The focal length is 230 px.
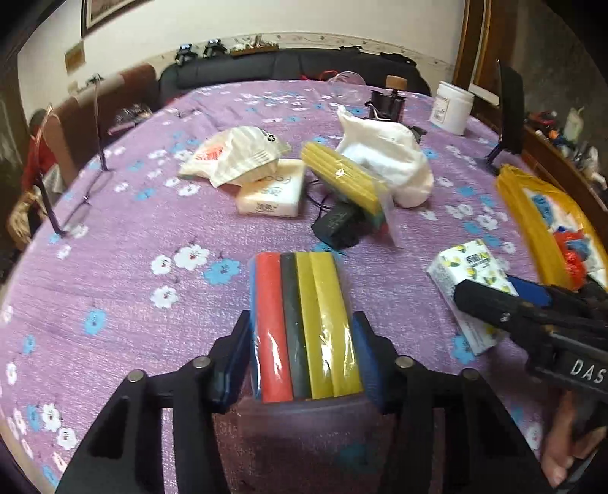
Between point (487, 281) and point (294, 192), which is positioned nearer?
point (487, 281)

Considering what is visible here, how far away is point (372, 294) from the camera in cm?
14.1

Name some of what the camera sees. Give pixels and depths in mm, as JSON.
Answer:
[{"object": "white jar", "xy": [454, 106], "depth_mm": 328}, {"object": "cream tissue pack", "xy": [274, 190], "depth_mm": 172}, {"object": "lemon-print tissue pack", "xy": [476, 262], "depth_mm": 129}, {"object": "black box", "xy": [336, 224], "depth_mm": 157}, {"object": "crumpled printed bag", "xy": [232, 155], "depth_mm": 157}, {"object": "purple flowered worktop", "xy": [152, 228], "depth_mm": 169}]

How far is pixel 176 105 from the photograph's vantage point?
41.5 cm

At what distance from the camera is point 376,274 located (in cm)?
15.0

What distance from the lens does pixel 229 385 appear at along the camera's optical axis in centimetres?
6.9

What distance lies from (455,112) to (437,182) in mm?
280

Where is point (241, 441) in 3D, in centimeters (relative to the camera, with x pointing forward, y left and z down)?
(8.3, 3.0, 8.9)

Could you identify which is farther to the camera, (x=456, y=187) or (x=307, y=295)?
(x=456, y=187)

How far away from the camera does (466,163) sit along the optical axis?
0.281 metres

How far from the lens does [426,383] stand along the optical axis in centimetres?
6.1

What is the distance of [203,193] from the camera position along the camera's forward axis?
0.198 metres

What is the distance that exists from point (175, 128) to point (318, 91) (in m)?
0.346

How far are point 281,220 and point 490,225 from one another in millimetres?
222

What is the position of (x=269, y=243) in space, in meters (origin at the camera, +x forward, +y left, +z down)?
(0.163, 0.024, -0.009)

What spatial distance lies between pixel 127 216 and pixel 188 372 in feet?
0.616

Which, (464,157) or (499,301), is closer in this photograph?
(499,301)

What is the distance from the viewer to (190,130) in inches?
11.63
